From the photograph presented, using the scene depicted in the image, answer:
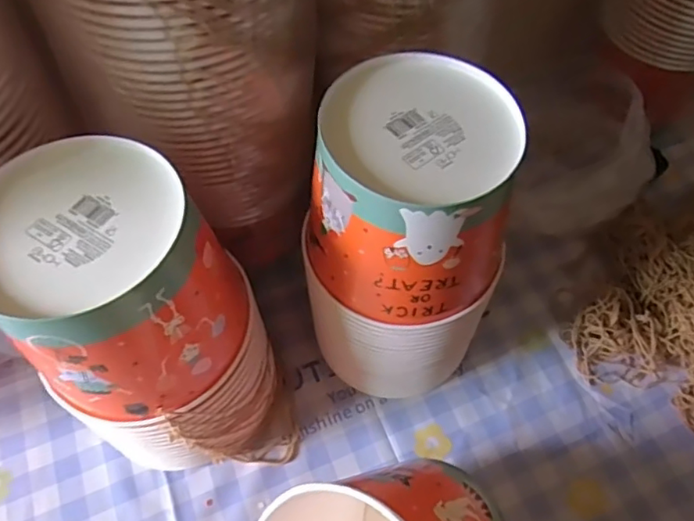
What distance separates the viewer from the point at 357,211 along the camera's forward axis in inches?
13.75

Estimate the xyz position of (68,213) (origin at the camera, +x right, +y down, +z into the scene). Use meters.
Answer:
(-0.170, -0.028, 0.363)

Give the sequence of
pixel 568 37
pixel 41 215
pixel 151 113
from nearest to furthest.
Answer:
pixel 41 215 → pixel 151 113 → pixel 568 37

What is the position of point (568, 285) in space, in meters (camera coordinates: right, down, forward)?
(0.255, 0.029, 0.640)

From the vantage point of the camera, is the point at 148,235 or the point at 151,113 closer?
the point at 148,235

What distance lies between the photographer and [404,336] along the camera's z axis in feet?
1.476

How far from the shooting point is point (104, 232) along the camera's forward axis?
1.163 feet

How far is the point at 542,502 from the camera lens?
51.8 centimetres

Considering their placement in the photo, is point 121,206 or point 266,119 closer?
point 121,206

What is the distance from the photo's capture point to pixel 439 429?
1.824 ft

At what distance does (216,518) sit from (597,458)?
1.189 ft

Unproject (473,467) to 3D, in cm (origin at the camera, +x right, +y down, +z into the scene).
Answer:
(12.3, 19.9, 54.3)

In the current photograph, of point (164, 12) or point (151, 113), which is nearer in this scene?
point (164, 12)

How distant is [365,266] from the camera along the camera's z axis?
0.387 m

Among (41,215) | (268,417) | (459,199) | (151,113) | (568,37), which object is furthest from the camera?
(568,37)

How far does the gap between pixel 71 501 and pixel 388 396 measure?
305mm

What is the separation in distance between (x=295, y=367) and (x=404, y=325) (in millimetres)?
199

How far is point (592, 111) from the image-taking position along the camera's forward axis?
66.8 cm

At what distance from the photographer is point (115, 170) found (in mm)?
374

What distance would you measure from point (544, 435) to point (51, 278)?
452 millimetres

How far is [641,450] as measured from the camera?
54.4cm

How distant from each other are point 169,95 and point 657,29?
52.2 cm

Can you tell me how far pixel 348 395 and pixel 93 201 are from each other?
0.318 m
